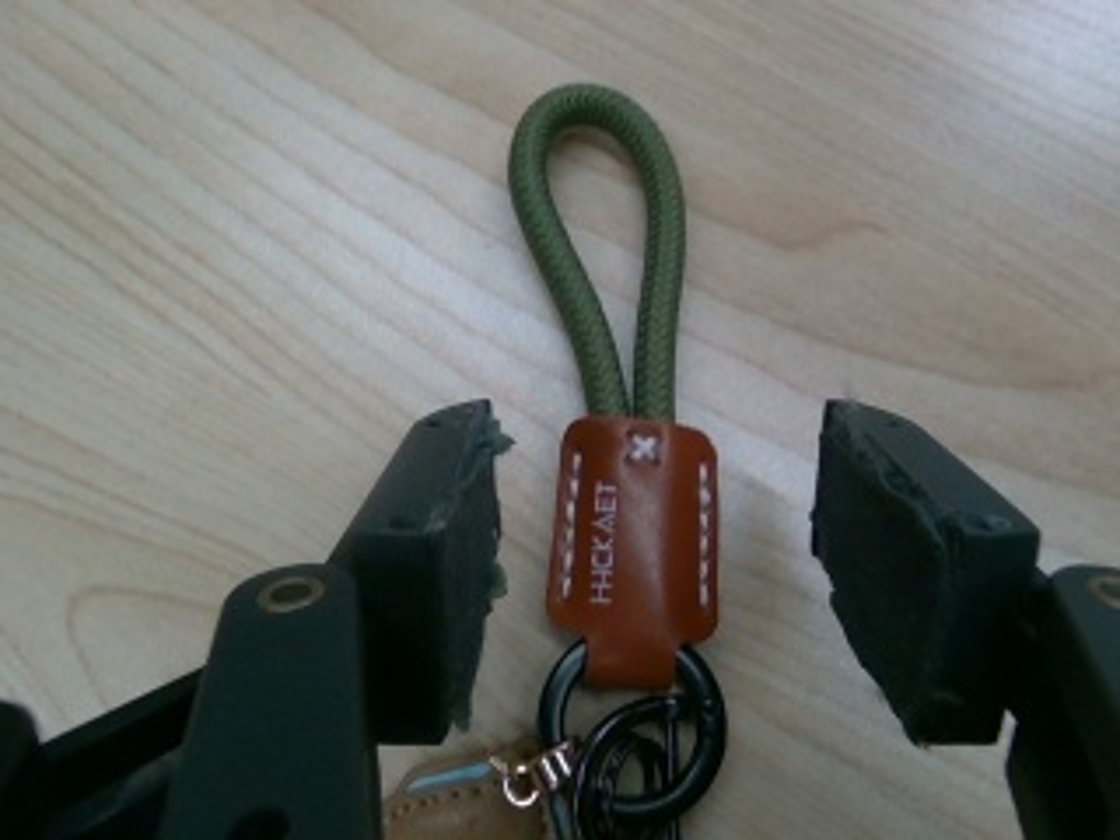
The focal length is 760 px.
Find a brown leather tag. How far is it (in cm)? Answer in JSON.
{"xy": [631, 572], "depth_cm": 11.1}
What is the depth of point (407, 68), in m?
0.149
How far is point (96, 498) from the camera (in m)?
0.125
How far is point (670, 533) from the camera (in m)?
0.113
